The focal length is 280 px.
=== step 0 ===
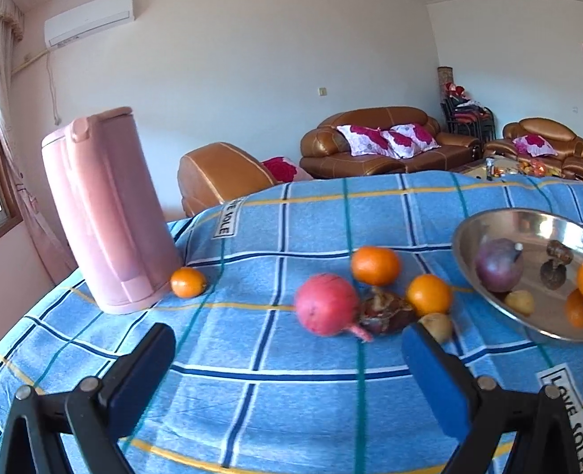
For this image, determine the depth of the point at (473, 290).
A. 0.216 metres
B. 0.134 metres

A

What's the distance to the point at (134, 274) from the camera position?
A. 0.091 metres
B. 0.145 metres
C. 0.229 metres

C

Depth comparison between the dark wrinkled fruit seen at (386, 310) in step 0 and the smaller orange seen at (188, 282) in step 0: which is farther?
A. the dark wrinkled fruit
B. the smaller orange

B

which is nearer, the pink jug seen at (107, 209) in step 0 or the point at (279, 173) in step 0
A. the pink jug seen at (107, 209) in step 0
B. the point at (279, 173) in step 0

A

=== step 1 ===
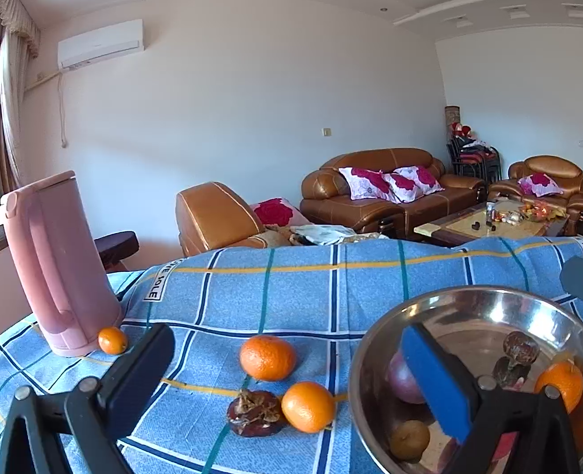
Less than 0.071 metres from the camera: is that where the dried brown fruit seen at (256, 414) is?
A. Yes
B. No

B

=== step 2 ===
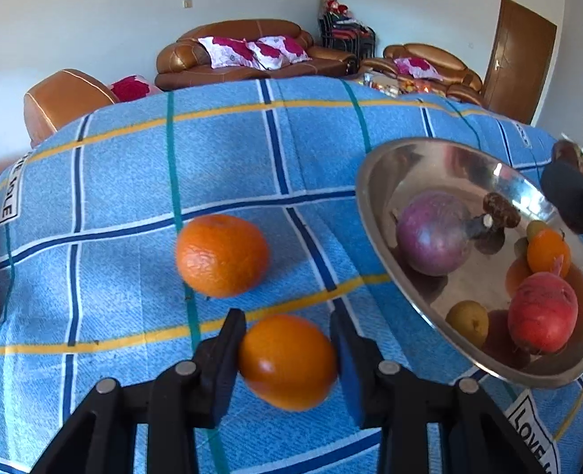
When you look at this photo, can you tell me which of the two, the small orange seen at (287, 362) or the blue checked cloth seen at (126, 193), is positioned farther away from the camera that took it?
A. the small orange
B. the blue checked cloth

B

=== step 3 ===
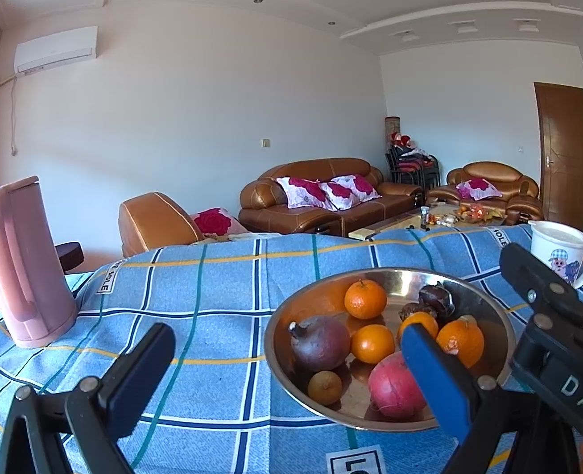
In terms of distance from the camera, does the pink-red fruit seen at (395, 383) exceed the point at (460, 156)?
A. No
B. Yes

A

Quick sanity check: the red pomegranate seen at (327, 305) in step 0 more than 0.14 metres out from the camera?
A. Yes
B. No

A

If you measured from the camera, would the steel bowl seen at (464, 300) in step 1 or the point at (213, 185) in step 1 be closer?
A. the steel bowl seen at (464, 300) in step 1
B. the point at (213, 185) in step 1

A

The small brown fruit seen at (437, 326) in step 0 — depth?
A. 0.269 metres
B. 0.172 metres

B

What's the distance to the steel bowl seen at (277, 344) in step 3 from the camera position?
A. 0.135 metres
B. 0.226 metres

B

